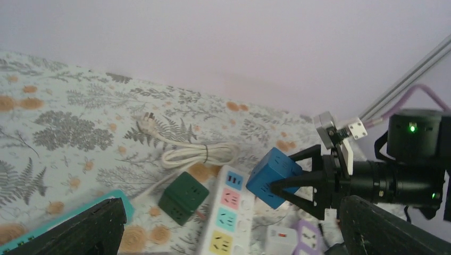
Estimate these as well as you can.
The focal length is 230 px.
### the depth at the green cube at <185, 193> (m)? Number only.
0.359

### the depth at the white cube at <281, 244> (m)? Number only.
0.379

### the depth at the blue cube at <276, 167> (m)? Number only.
0.333

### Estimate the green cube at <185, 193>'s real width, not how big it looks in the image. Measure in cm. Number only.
7.0

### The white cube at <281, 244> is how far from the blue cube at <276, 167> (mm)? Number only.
144

